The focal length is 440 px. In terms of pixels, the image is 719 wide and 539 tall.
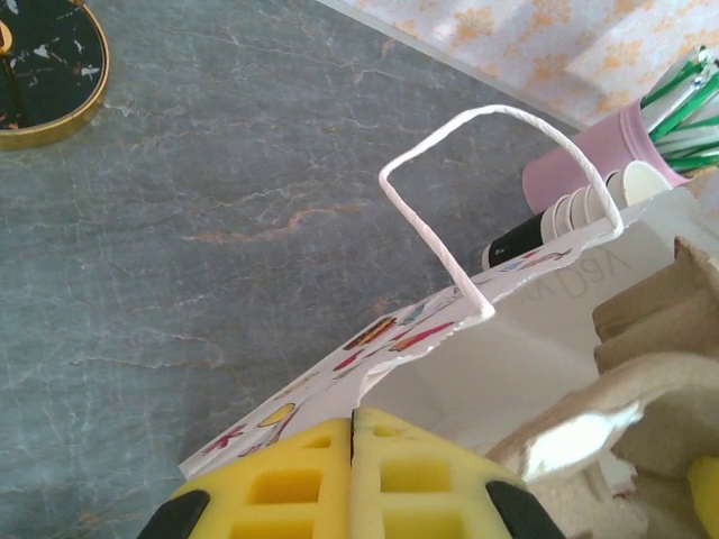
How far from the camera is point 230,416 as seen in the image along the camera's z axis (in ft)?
1.085

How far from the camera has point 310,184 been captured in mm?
423

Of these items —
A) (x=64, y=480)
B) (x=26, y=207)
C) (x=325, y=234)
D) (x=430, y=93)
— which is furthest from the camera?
(x=430, y=93)

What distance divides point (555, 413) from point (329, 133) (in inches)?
15.63

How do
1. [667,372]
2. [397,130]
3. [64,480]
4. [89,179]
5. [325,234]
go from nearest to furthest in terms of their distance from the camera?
[667,372], [64,480], [89,179], [325,234], [397,130]

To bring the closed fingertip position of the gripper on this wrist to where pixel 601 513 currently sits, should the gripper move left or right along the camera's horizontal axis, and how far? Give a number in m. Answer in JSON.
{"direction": "right", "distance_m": 0.073}

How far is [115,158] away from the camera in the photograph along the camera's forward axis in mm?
342

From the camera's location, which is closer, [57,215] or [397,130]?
[57,215]

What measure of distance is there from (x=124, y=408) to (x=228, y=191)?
0.616 feet

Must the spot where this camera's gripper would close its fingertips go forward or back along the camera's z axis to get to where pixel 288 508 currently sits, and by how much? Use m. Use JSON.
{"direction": "back", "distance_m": 0.035}

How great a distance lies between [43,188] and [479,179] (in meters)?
0.444

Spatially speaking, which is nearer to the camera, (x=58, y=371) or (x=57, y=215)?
(x=58, y=371)

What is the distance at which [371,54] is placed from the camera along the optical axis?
51.4cm

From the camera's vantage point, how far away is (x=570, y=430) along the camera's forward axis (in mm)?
97

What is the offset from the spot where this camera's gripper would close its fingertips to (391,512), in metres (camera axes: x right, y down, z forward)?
(0.004, -0.003, -0.036)

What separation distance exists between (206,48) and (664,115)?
448 millimetres

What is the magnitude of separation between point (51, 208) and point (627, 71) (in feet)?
2.410

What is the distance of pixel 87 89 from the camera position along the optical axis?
0.327 m

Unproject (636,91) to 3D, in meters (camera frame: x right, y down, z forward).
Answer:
(0.434, -0.275, 0.672)

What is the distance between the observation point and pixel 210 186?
0.373 meters

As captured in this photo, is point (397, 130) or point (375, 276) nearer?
point (375, 276)

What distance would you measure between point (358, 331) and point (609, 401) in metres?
0.308

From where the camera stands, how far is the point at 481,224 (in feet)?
1.710

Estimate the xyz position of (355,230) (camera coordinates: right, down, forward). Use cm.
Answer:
(0.2, -3.9, 43.3)

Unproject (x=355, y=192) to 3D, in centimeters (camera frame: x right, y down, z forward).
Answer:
(0.2, -7.9, 44.6)

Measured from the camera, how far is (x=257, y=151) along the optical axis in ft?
1.329

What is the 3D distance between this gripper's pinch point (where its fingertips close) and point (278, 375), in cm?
27.5
